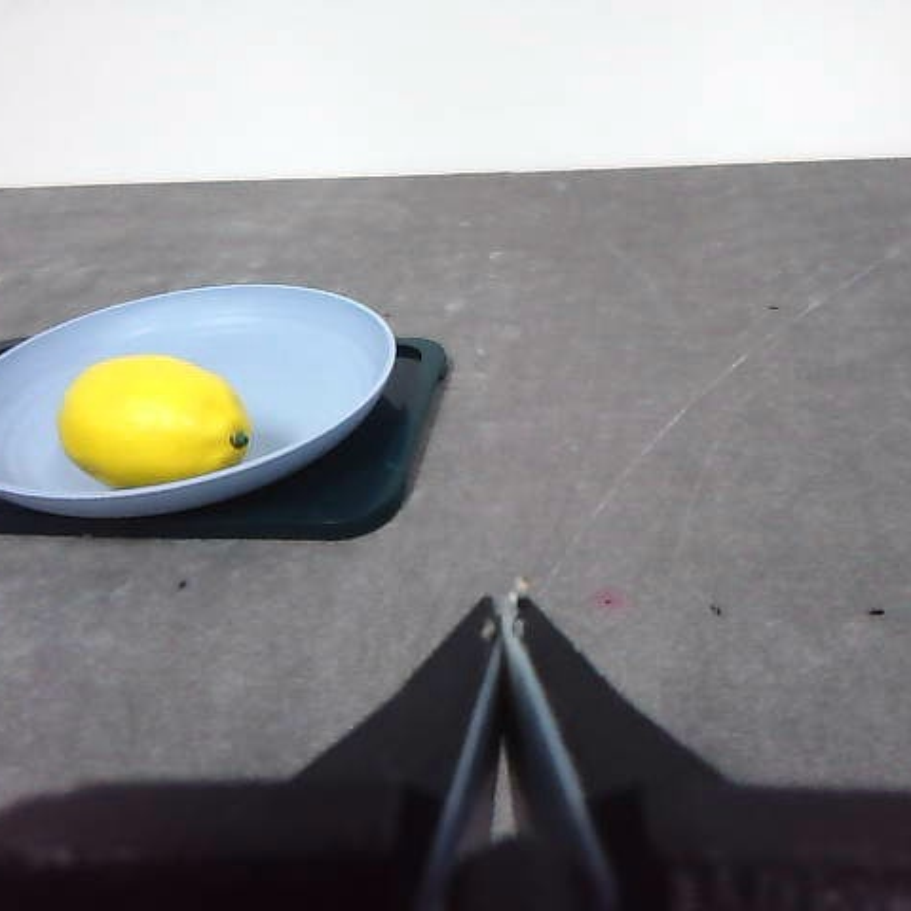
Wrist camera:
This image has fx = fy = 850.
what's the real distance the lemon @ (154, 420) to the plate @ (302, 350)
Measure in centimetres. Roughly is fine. That's roughly 13 centimetres.
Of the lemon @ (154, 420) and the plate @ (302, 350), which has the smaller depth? Should be the lemon.
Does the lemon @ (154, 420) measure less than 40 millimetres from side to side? no
